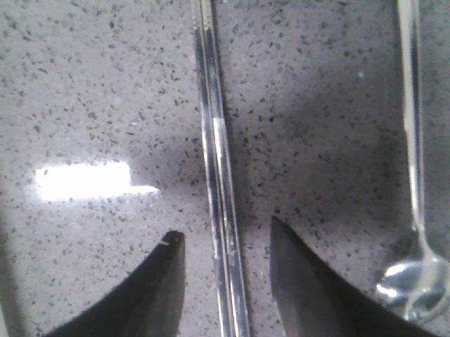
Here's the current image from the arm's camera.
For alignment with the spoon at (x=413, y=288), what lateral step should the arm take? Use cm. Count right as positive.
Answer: +8
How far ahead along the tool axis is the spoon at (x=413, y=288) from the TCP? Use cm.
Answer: 3
